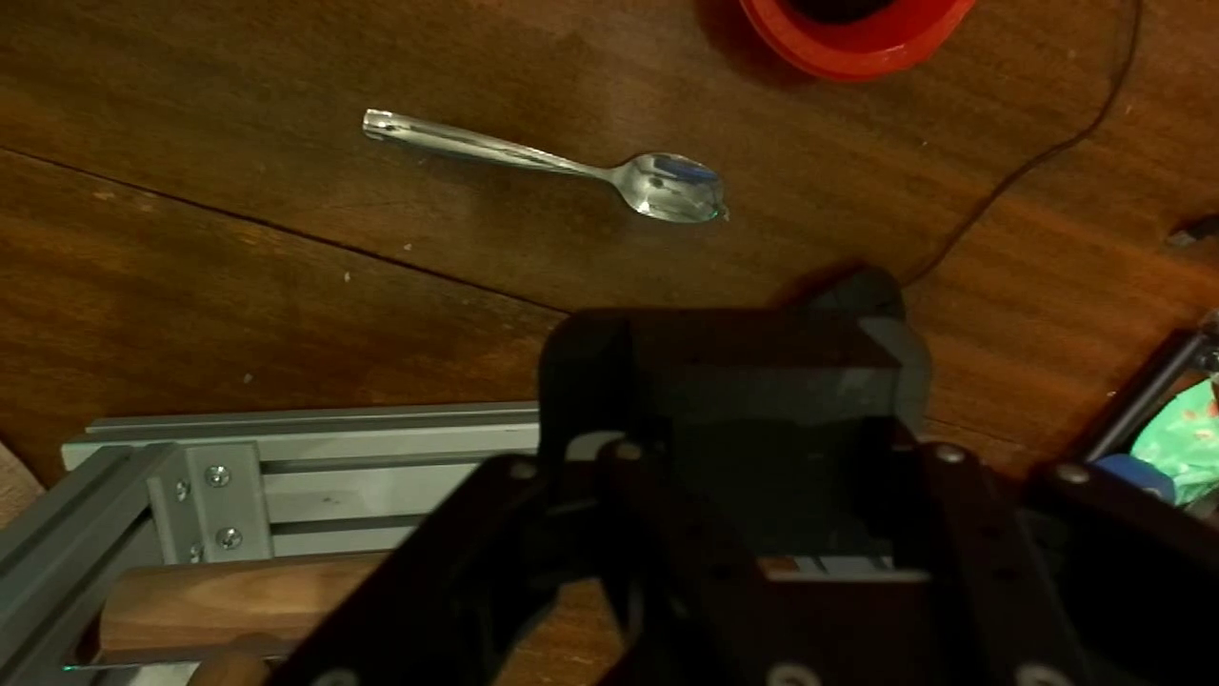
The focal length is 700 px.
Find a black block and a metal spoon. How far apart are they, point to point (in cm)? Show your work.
Black block: pixel (752, 353), depth ≈ 14.9 cm
Metal spoon: pixel (671, 187), depth ≈ 41.3 cm
Offset across the image ≈ 9.5 cm
Depth offset = 41.3 - 14.9 = 26.4 cm
Straight-line distance = √(offset across the image² + depth offset²) = √(9.5² + 26.4²) = 28.1 cm
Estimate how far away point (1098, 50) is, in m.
0.45
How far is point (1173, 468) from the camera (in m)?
0.54
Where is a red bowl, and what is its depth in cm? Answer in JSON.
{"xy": [857, 59], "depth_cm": 37.6}
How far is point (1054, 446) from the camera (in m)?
0.54
